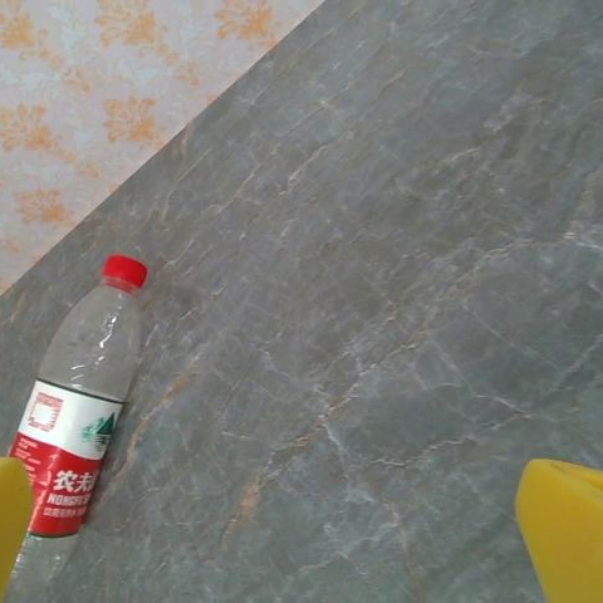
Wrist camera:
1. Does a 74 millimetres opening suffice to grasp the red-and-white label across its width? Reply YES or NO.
YES.
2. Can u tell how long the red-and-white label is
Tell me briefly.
87 millimetres.
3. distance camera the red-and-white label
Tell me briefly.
The red-and-white label sits about 315 millimetres away.
